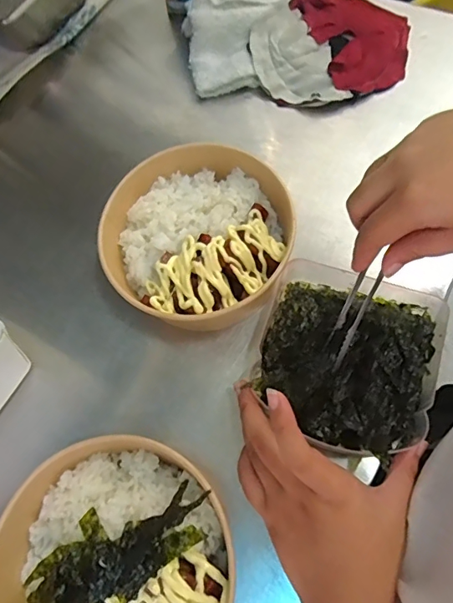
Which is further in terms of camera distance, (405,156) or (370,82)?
(370,82)

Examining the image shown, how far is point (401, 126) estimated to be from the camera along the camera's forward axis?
0.423 meters

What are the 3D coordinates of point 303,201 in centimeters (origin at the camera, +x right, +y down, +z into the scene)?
(7.0, -9.0, 42.0)

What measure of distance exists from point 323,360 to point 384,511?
0.328 feet

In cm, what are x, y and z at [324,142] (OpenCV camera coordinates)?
(9.0, -14.6, 42.6)

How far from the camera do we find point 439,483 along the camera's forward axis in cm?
29.0

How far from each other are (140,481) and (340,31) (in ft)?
1.448

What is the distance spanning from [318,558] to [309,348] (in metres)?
0.135

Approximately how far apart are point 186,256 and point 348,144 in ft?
0.659

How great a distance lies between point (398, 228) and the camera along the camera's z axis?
0.795 ft

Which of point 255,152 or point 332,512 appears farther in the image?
point 255,152

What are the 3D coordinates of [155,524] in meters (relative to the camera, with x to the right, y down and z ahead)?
(-0.042, 0.133, 0.277)

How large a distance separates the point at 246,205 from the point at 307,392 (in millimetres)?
149

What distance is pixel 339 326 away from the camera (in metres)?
0.326

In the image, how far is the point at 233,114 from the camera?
454mm

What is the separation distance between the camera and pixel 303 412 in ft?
1.017

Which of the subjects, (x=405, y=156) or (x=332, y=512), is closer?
(x=405, y=156)

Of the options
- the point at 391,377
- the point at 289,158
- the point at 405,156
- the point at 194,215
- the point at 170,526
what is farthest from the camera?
the point at 289,158

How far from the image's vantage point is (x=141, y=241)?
362 millimetres

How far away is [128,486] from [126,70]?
519mm

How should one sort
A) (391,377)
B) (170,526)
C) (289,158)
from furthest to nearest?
(289,158) → (391,377) → (170,526)

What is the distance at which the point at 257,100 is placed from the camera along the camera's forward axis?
453 millimetres

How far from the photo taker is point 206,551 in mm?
276
